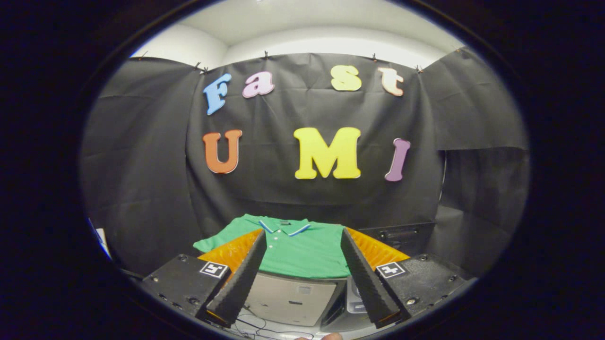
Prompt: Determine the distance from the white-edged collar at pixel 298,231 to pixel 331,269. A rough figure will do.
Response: Approximately 7 inches

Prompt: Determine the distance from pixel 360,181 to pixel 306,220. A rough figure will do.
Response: Approximately 18 inches

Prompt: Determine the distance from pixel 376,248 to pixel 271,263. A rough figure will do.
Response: Approximately 11 inches

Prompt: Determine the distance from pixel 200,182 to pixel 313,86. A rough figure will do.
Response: Approximately 40 inches

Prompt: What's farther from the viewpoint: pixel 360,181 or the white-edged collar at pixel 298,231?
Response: Pixel 360,181

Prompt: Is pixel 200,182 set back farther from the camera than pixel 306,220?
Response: Yes

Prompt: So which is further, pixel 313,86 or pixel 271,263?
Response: Pixel 313,86

